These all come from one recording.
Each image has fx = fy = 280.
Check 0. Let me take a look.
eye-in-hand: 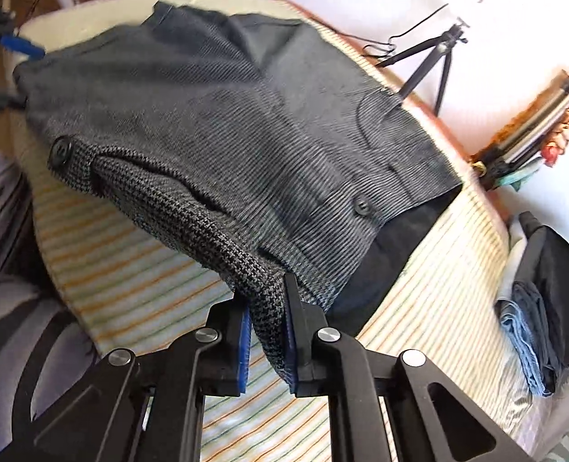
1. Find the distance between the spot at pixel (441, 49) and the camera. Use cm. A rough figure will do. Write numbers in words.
Thirty-four centimetres.
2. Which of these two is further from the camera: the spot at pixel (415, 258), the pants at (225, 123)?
The spot at pixel (415, 258).
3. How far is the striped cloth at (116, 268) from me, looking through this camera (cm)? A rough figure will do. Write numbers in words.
Fifteen centimetres.
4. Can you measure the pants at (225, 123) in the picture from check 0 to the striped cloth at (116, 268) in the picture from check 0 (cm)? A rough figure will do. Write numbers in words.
Thirteen centimetres.
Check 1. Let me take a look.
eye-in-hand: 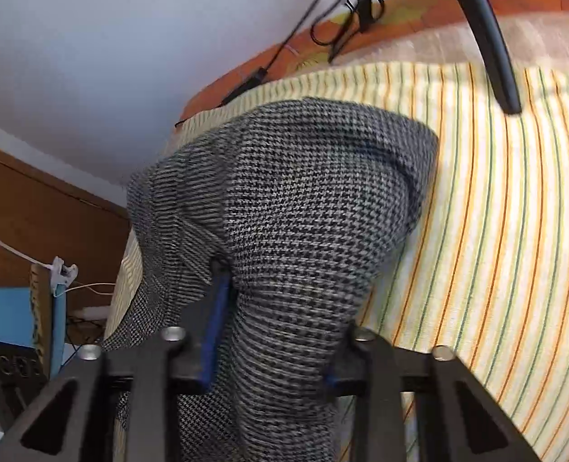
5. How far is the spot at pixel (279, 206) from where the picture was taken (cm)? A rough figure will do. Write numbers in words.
Ten centimetres.
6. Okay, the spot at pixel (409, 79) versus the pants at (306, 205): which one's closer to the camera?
The pants at (306, 205).
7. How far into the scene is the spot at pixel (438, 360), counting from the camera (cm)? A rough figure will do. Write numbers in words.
Seven centimetres.
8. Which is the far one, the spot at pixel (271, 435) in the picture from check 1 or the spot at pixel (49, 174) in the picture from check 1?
The spot at pixel (49, 174) in the picture from check 1.
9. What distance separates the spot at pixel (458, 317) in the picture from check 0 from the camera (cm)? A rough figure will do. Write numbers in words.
Twenty-five centimetres.
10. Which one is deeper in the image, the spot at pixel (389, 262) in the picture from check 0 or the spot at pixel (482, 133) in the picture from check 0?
The spot at pixel (482, 133) in the picture from check 0.
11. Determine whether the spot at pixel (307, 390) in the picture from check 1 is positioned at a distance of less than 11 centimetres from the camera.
Yep.
